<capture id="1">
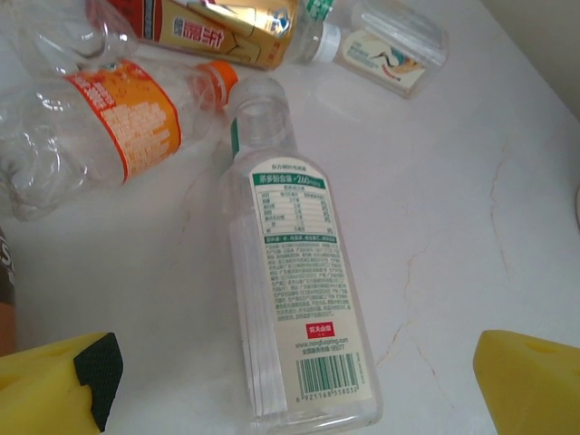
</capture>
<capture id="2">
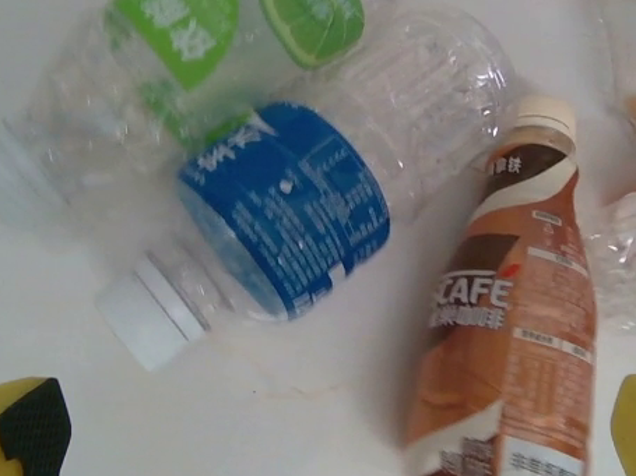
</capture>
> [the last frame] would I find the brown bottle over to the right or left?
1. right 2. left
1
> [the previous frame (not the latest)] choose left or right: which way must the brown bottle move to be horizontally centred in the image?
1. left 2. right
2
